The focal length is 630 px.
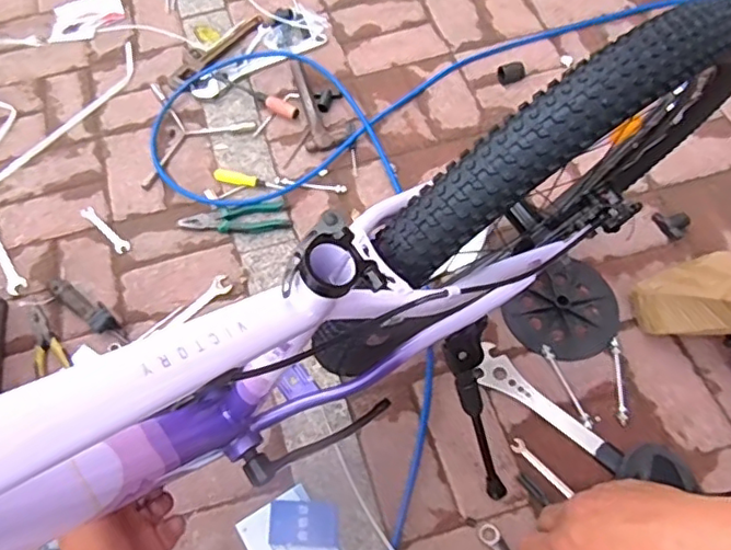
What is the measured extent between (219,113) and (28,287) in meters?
0.461

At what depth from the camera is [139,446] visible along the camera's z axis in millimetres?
483

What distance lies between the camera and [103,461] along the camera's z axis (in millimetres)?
447

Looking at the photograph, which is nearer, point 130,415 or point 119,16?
point 130,415

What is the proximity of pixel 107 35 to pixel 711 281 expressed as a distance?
118.7 centimetres

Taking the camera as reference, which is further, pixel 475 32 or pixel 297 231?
pixel 475 32

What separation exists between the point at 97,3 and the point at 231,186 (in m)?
0.601

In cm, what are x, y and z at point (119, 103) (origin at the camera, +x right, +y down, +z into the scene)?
(-48.0, -33.4, 117.2)

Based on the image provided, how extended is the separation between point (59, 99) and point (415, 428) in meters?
0.918

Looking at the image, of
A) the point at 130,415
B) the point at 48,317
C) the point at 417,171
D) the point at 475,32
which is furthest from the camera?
the point at 475,32

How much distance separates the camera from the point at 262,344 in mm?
394

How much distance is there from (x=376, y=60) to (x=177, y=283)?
0.584m

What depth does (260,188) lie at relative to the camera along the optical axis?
1.078m

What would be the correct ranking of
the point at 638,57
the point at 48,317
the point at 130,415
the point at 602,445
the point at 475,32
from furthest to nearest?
the point at 475,32 → the point at 48,317 → the point at 602,445 → the point at 638,57 → the point at 130,415

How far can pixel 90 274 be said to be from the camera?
1.000 meters

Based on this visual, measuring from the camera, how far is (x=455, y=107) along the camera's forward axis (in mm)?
1164

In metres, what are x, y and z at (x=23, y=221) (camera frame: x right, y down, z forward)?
(-0.600, -0.093, 1.051)

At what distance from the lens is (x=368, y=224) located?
0.533 metres

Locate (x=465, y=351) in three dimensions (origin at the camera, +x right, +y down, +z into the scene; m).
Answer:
(0.113, 0.086, 0.741)

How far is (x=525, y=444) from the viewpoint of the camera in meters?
0.889

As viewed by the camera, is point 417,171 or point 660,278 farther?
point 417,171

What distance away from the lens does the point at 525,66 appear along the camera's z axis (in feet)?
3.942

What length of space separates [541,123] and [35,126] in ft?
3.398
